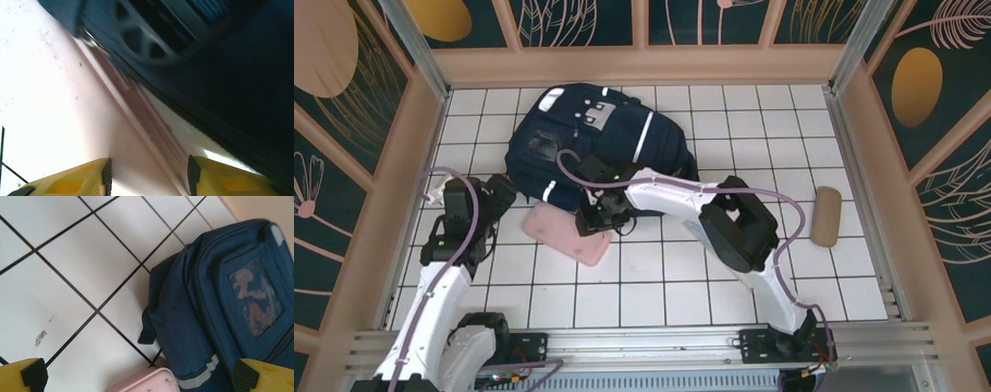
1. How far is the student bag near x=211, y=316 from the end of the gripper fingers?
around 134 millimetres
